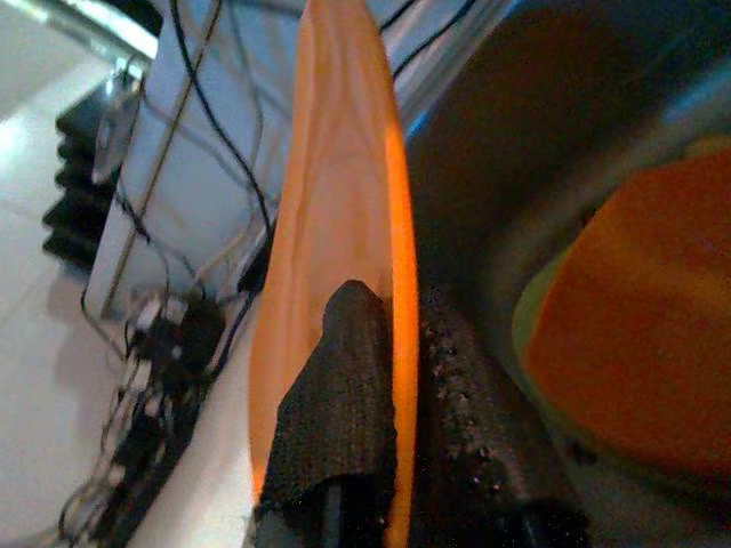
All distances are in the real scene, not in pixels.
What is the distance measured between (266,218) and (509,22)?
1.122 ft

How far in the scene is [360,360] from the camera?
0.223ft

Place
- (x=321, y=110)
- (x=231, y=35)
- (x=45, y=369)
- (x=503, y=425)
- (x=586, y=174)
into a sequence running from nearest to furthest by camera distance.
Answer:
1. (x=503, y=425)
2. (x=321, y=110)
3. (x=586, y=174)
4. (x=231, y=35)
5. (x=45, y=369)

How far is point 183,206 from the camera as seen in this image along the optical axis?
0.636 metres

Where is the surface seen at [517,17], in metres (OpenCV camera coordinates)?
(0.114, -0.190, 0.338)

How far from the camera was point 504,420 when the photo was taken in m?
0.060

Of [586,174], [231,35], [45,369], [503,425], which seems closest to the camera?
[503,425]

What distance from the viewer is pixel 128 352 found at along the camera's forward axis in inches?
30.03

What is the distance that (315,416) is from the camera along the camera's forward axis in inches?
2.44

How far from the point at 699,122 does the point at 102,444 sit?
3.009ft

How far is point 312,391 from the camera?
66 millimetres

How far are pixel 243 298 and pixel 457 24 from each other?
0.490 meters

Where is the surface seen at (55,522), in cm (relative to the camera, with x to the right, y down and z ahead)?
(-48.5, 39.3, 70.9)

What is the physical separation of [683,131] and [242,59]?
0.411m

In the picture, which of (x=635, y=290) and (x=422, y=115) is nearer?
(x=635, y=290)

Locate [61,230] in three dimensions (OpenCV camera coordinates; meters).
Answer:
(-0.518, -0.070, 0.768)

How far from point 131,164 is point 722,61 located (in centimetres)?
61.3

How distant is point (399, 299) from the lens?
7.5cm

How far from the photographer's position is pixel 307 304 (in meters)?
0.188

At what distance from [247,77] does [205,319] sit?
1.365 feet

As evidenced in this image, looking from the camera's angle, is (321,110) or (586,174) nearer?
(321,110)

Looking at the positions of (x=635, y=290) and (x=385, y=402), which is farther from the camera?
(x=635, y=290)

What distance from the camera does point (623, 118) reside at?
371 mm
